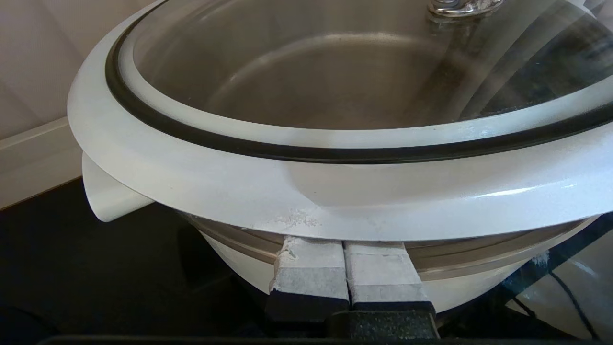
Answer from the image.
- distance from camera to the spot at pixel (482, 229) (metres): 0.074
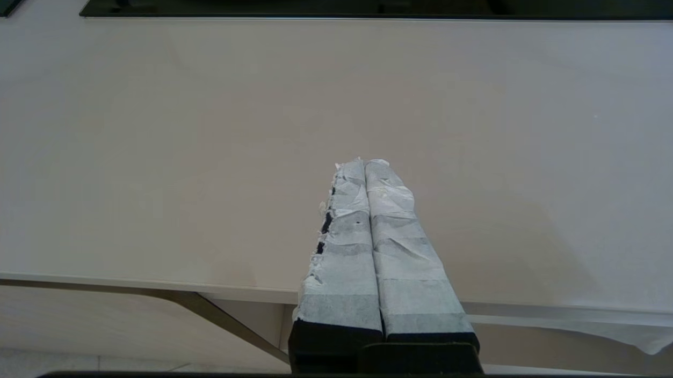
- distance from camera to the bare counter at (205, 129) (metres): 0.293
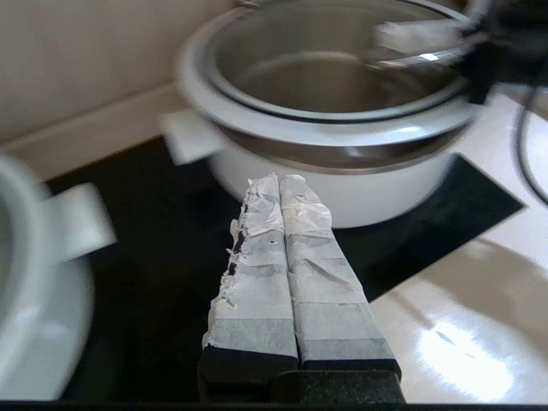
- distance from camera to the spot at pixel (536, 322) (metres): 0.378
